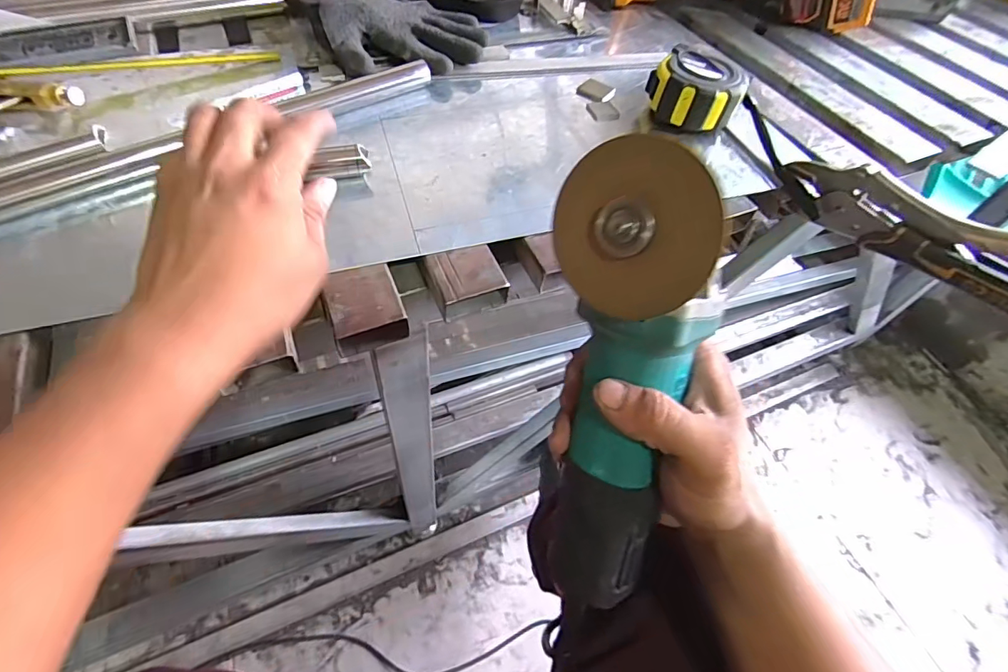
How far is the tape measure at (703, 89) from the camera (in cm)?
47.4
